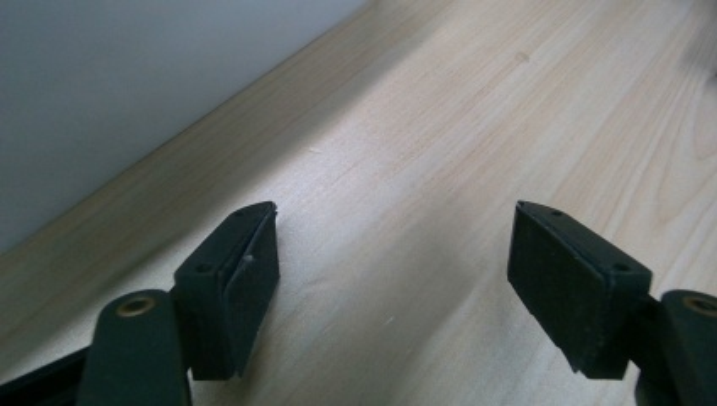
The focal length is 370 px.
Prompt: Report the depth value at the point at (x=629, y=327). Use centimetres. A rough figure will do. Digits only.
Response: 6

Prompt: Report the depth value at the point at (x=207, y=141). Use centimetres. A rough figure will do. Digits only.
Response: 12

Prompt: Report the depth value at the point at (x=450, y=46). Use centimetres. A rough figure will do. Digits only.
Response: 15

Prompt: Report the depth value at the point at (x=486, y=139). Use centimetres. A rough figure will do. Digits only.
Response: 13

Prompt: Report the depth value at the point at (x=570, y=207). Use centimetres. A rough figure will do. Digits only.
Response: 13

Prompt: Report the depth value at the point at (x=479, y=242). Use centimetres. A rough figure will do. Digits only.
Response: 12

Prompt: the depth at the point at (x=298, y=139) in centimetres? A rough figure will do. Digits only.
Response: 12

